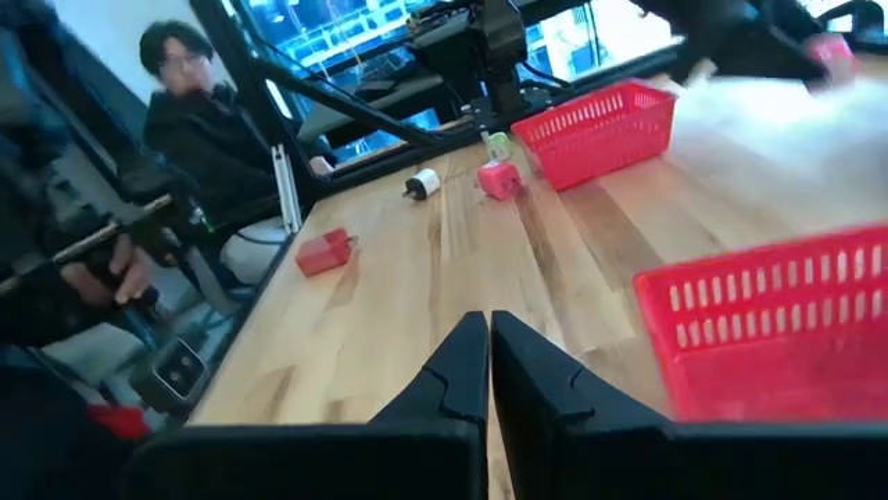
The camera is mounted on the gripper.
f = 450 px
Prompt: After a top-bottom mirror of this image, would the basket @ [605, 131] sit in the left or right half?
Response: right

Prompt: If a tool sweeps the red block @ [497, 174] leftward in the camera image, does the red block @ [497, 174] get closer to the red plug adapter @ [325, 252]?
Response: yes

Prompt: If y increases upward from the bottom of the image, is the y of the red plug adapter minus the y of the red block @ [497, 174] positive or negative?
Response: negative

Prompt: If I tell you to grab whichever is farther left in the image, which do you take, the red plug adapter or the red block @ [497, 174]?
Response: the red plug adapter

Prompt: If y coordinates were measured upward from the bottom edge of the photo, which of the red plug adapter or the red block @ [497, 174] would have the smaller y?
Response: the red plug adapter

